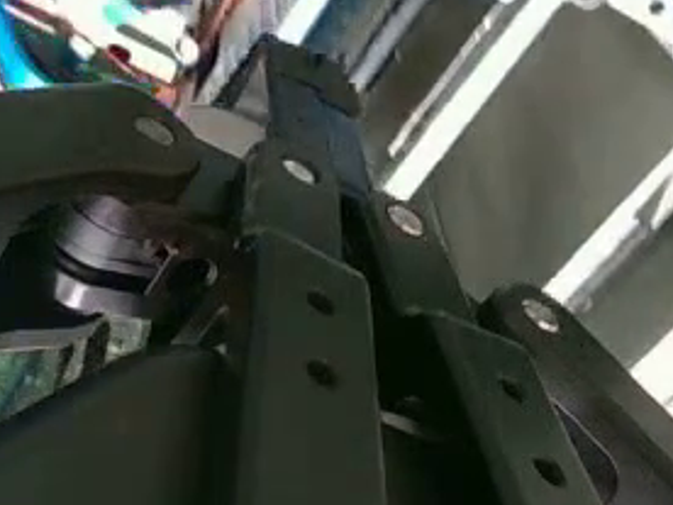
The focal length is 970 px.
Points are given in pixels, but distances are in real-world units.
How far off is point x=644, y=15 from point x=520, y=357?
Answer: about 11.5 cm
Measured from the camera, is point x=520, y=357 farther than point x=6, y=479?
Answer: yes
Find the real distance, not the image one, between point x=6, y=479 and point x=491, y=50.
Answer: about 15.6 cm
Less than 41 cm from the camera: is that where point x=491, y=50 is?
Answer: yes
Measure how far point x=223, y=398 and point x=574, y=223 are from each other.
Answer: about 19.4 cm
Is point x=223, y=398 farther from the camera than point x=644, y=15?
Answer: no
